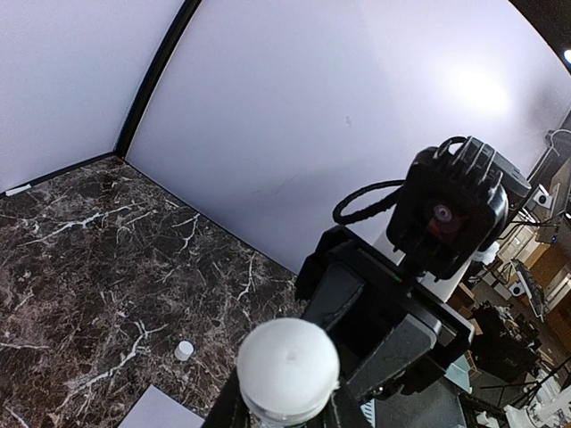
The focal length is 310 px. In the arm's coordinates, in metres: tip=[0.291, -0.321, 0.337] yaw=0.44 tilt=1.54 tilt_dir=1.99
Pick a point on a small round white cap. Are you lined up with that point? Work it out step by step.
Small round white cap: at (288, 358)
Spot straight below the gripper: below the image
Error right in the image ≈ -0.020 m
Error up in the image ≈ -0.021 m, after correcting for the viewing angle (in raw pixels, the point is above the landing spot)
Image right, in the arm's axes = (cos(yaw), sin(yaw)) = (cos(0.44), sin(0.44)) = (0.905, 0.426)
Image up, in the arm's axes = (-sin(yaw), cos(yaw)) = (-0.426, 0.905)
Move = error right * image right + error up * image up = -0.020 * (0.905, 0.426) + (-0.021) * (-0.426, 0.905) = (-0.009, -0.028) m
Target = tip + move = (0.291, -0.321) + (-0.009, -0.028) = (0.282, -0.349) m
Length of the move = sqrt((-0.009)^2 + (-0.028)^2) = 0.029 m
Lined up (within 0.02 m)? 0.029 >= 0.02, so no
